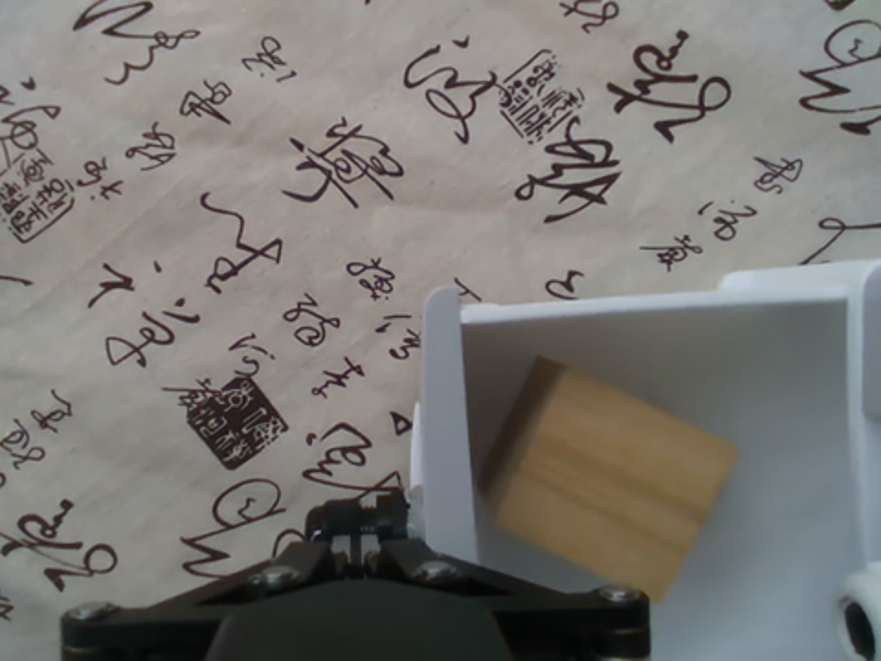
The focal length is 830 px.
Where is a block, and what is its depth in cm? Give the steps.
Pixel: (606, 474)
Opposite edges: (562, 557), (640, 401)
Apparent size = √((640 − 562)² + (557 − 401)²) = 174 px
True size ≈ 5.8 cm
Depth = focal length × true size ÷ apparent size = 830 × 5.8 ÷ 174 = 27.7 cm
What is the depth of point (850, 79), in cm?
33.0
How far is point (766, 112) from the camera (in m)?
0.33
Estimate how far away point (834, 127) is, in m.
0.33
